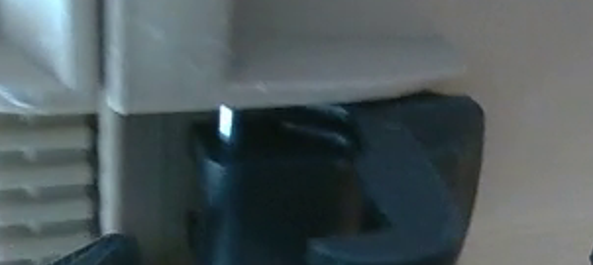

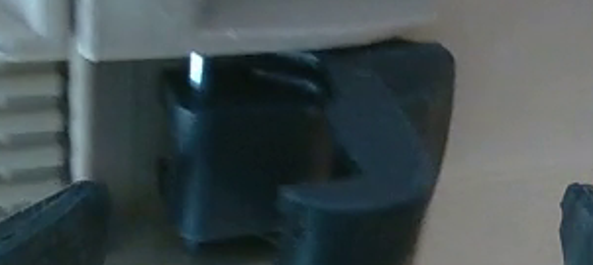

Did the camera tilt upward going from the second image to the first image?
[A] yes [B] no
[A]
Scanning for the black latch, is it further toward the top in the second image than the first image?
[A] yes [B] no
[A]
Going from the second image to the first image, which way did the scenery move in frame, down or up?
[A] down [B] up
[A]
